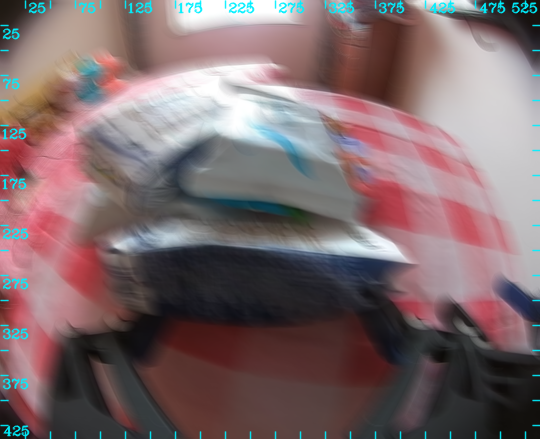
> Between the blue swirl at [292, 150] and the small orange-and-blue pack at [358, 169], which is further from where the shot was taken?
The small orange-and-blue pack is further away.
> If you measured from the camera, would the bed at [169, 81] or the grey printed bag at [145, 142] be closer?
The grey printed bag, it seems.
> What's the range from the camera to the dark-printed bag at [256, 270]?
Maybe 7.0cm.
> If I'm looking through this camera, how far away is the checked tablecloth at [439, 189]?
Somewhere near 16.8cm.
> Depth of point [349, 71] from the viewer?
Around 113.2cm.
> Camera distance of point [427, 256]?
12.3cm or so.
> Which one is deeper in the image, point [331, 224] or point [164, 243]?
Point [331, 224] is further away.
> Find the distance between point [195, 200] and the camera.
It's roughly 11.5cm from the lens.
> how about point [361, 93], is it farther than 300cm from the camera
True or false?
False
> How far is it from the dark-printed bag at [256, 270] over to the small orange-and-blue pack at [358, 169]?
Just about 11.4cm.
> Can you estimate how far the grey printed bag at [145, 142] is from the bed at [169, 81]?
Roughly 120.1cm.
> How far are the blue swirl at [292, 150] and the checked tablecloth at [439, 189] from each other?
The distance is about 18.7cm.
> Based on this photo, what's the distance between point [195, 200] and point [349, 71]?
Around 161.2cm.
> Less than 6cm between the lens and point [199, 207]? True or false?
False
